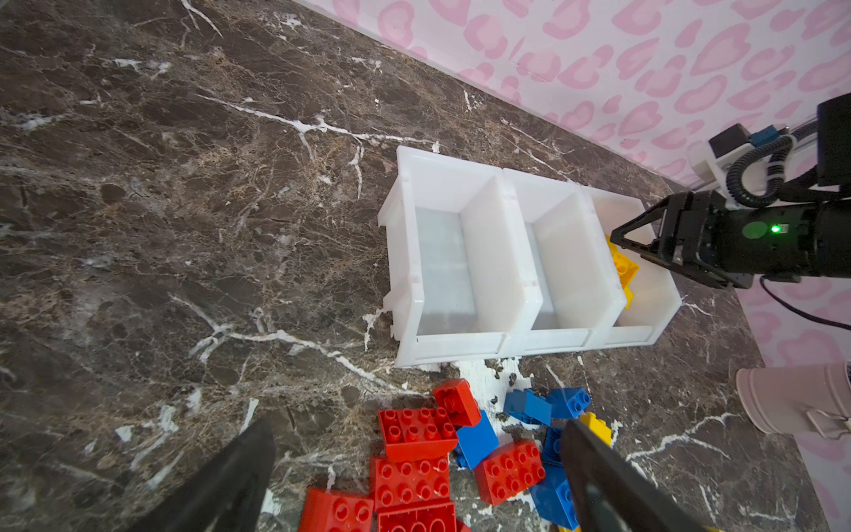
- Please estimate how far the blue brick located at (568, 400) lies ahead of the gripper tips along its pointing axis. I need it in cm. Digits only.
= 14.9
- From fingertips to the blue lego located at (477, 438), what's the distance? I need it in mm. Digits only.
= 209
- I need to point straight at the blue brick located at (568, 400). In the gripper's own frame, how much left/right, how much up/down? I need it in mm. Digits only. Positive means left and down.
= (-155, 163)
